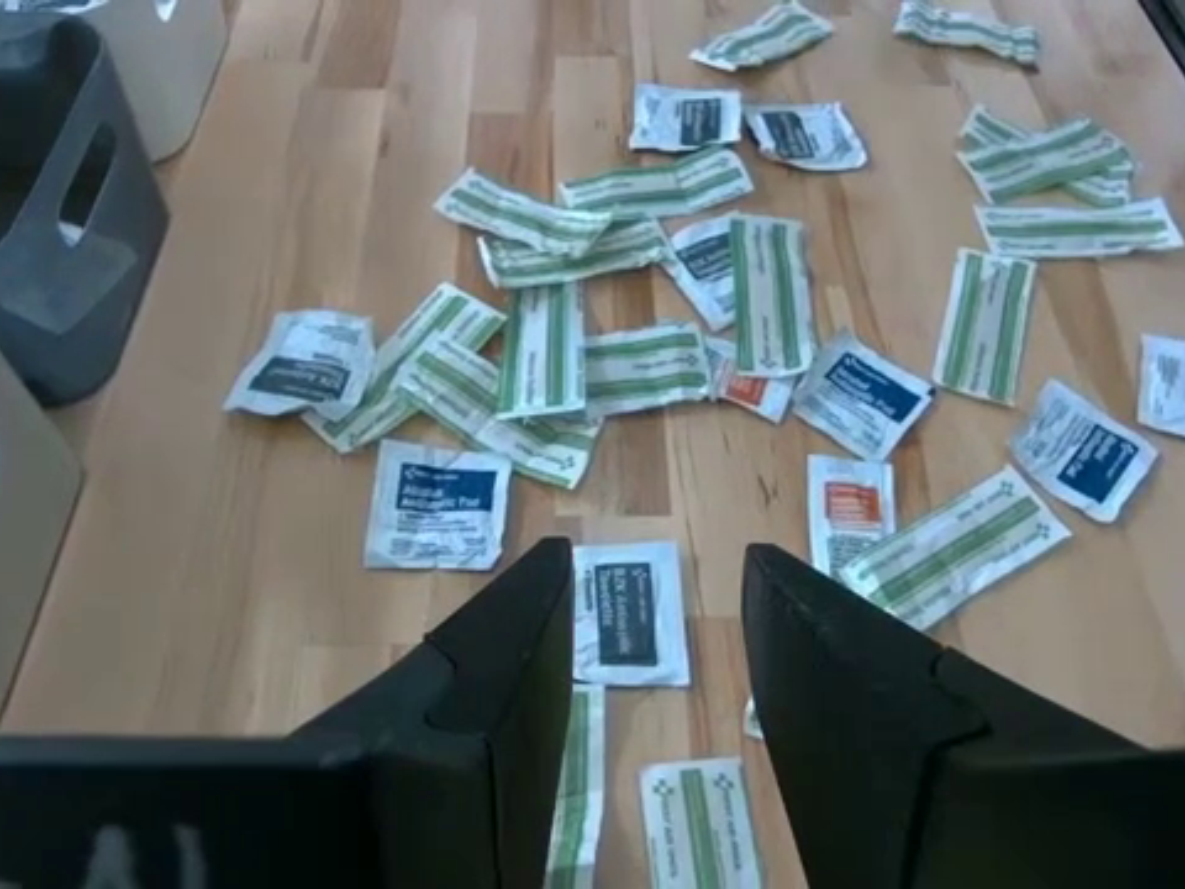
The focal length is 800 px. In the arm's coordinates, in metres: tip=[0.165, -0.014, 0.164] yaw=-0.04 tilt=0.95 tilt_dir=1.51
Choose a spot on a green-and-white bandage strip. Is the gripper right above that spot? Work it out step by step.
Green-and-white bandage strip: at (559, 230)
Where the gripper would land: (619, 815)
Offset right in the image ≈ -0.025 m
Offset up in the image ≈ 0.243 m
Image right, in the arm's axes = (cos(yaw), sin(yaw)) = (cos(-0.04), sin(-0.04)) = (0.999, -0.040)
Image up, in the arm's axes = (-sin(yaw), cos(yaw)) = (0.040, 0.999)
Move = offset right * image right + offset up * image up = -0.025 * (0.999, -0.040) + 0.243 * (0.040, 0.999) = (-0.015, 0.244) m
Target = tip + move = (0.165, -0.014) + (-0.015, 0.244) = (0.150, 0.230) m
Distance to move = sqrt((-0.015)^2 + 0.244^2) = 0.244 m
Lined up (within 0.02 m)? 0.244 >= 0.02, so no
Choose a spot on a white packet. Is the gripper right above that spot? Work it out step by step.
White packet: at (1080, 453)
Where the gripper would land: (619, 815)
Offset right in the image ≈ 0.187 m
Offset up in the image ≈ 0.134 m
Image right, in the arm's axes = (cos(yaw), sin(yaw)) = (cos(-0.04), sin(-0.04)) = (0.999, -0.040)
Image up, in the arm's axes = (-sin(yaw), cos(yaw)) = (0.040, 0.999)
Move = offset right * image right + offset up * image up = 0.187 * (0.999, -0.040) + 0.134 * (0.040, 0.999) = (0.192, 0.126) m
Target = tip + move = (0.165, -0.014) + (0.192, 0.126) = (0.357, 0.112) m
Distance to move = sqrt(0.192^2 + 0.126^2) = 0.230 m
Lined up (within 0.02 m)? 0.230 >= 0.02, so no
